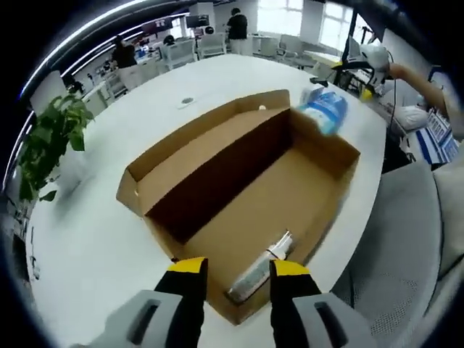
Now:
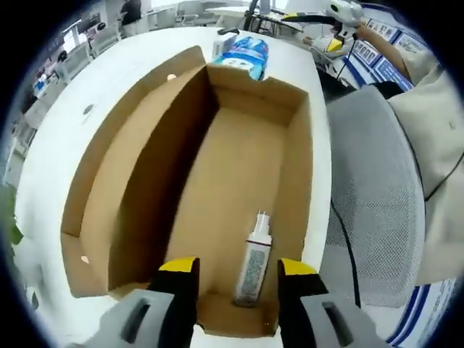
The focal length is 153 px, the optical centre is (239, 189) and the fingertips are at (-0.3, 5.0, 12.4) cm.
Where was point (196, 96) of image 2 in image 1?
[275, 130]
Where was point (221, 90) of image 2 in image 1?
[296, 133]
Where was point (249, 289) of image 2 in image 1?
[244, 286]
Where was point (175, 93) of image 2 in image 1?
[259, 122]
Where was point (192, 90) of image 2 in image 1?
[273, 125]
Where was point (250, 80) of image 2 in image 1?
[320, 132]
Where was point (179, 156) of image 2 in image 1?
[244, 171]
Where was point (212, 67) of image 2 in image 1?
[294, 112]
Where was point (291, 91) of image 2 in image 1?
[348, 150]
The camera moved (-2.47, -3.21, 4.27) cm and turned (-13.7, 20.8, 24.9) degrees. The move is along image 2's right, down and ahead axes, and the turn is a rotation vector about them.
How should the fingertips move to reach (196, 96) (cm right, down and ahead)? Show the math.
Same point in image 1: (275, 130)
Lens distortion: too large to triangulate
Estimated depth ≈ 17.3 cm
Right of the camera ≈ -5.8 cm
Down from the camera ≈ -12.4 cm
From the fingertips = (right, down, depth) - fingertips = (-5.8, -12.4, 17.3) - (-0.3, 5.0, 12.4) = (-5.5, -17.4, 4.9) cm
Would the fingertips close on that exact spot? no
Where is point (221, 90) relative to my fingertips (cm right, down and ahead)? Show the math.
Same point in image 1: (296, 133)
Lens distortion: too large to triangulate
Estimated depth ≈ 20.1 cm
Right of the camera ≈ -2.7 cm
Down from the camera ≈ -15.2 cm
From the fingertips = (right, down, depth) - fingertips = (-2.7, -15.2, 20.1) - (-0.3, 5.0, 12.4) = (-2.4, -20.2, 7.7) cm
Would the fingertips close on that exact spot? no
